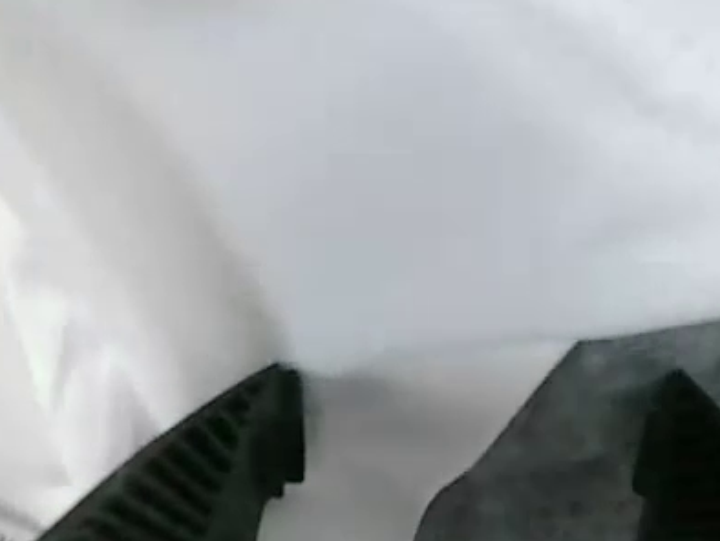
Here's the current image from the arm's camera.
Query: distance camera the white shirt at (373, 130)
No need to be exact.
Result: 10 centimeters
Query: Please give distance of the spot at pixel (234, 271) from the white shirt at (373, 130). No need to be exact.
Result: 3 centimeters
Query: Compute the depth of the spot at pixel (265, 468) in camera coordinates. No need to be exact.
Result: 12 centimeters
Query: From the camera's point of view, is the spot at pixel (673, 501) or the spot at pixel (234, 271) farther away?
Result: The spot at pixel (234, 271)
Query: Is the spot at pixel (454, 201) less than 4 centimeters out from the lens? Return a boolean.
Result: False
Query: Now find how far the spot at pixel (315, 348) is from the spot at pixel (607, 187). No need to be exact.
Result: 5 centimeters
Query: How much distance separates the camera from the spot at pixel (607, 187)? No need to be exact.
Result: 10 centimeters
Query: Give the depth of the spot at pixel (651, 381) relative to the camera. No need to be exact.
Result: 12 centimeters
